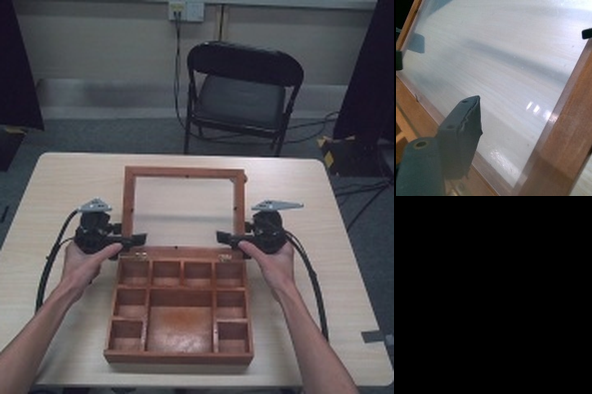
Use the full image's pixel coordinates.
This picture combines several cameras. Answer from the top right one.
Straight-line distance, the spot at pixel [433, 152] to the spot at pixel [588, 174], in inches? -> I get 5 in.
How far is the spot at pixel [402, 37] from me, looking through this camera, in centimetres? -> About 25 cm from the camera.
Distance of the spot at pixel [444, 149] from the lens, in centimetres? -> Depth: 7 cm.
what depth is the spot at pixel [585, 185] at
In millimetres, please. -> About 125 mm from the camera.
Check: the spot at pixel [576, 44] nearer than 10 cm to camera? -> no
